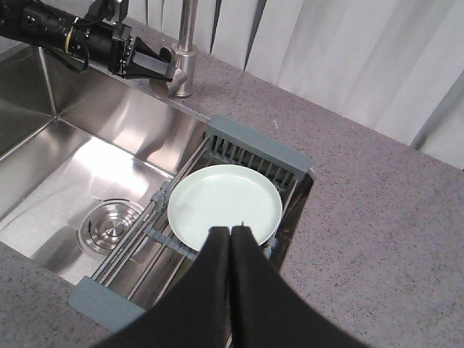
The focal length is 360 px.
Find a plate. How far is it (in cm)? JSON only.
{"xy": [222, 195], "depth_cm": 60.7}
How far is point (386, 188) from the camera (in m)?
0.615
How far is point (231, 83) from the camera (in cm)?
71.9
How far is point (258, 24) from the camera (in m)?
0.681
